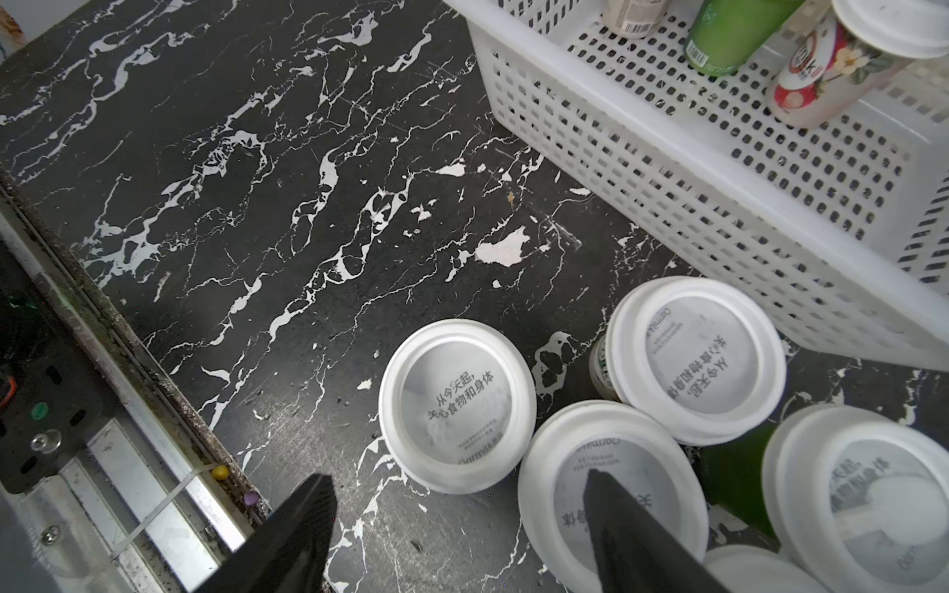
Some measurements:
Input: Relative to the gripper, how far over to the left or right is the yogurt cup at [456, 390] in inches? Format: JSON Count right as positive.
Output: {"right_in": -0.1}
Input: lateral delta fingertips to the basket at [808, 217]
In inches, please. Format: JSON Use signs: + is right.
Output: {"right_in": 5.4}
Input: Camera-to-basket at [808, 217] range in inches? Format: JSON
Output: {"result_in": 5.2}
Input: Up or down, going by the wrist camera, to point the end effector at the basket at [808, 217]? Format: JSON
Output: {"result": "up"}
Input: what depth is the yogurt cup at [456, 390] at
In inches, please. Format: JSON
Output: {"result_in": 5.9}
